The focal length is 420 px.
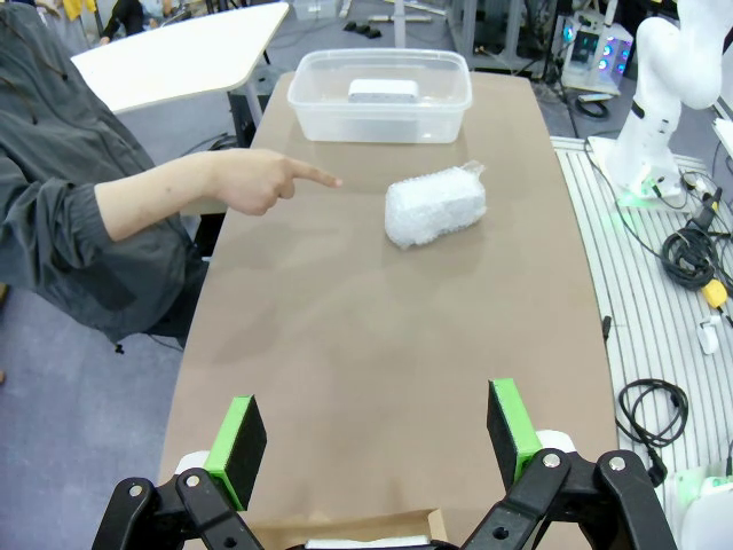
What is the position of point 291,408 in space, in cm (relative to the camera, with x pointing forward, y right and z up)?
(50.7, -9.9, -16.1)

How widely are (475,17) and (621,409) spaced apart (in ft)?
8.87

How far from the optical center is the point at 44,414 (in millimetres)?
1370

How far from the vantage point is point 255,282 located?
607 mm

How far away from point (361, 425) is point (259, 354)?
169 millimetres

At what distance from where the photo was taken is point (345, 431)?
48.9 cm

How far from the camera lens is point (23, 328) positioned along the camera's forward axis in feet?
5.24

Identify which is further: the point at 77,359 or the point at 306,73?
the point at 77,359

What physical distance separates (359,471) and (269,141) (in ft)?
2.04

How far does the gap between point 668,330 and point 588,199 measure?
13.64 inches

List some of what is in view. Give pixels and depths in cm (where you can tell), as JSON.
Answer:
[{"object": "clear plastic tub", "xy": [306, 117]}, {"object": "bubble-wrapped clock", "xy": [434, 206], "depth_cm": 57.2}, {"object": "bare white clock", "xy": [383, 91], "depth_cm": 72.8}]

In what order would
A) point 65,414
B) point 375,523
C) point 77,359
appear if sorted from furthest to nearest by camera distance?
point 77,359
point 65,414
point 375,523

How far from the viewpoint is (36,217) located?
39.7 centimetres

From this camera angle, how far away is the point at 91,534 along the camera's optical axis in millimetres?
1122

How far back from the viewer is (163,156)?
2197 mm

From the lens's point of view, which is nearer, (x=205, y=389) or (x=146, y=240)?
(x=205, y=389)

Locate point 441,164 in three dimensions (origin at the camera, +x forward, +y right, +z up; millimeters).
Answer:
(719, 129, 210)

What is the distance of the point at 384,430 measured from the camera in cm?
48.8
